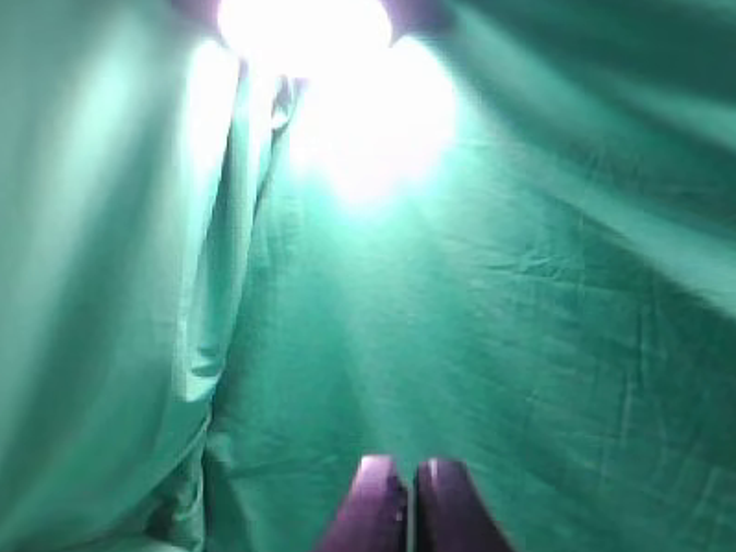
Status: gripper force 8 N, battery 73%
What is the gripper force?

8 N

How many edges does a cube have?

A cube has 12 edges.

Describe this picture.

A wrist or hand-held camera view shows gripper jaws in front of draped, wrinkled green fabric, with a very bright white glare near the top.

Could you estimate how far the spot at <292, 366> is from the camera?

1015 millimetres.

Which has more distance from the camera: the spot at <720, 196> or the point at pixel <305, 0>?

The point at pixel <305, 0>.

Depth estimate for the spot at <425, 80>, please.

912 millimetres.

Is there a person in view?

No, nobody is visible.

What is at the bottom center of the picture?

It is a pair of dark purplish gripper fingers.

